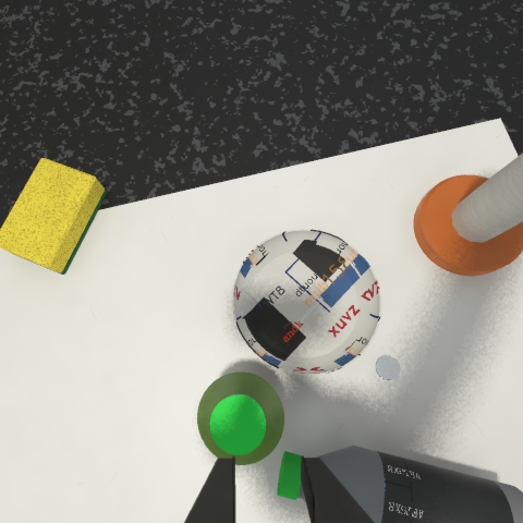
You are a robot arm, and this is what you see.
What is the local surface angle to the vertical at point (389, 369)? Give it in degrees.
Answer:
90
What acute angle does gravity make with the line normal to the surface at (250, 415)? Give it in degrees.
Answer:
0
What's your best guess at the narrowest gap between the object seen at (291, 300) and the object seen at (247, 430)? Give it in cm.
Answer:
1.2
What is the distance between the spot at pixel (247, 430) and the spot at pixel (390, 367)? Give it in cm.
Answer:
17.9
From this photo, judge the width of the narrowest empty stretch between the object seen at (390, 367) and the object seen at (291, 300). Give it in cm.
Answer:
2.5
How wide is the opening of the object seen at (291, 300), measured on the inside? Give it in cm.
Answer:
12.0
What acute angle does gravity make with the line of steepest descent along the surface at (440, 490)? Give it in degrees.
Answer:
52
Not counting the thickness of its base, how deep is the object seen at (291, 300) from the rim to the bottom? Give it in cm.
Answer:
1.9
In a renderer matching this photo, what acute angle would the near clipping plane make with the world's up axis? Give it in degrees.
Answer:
75
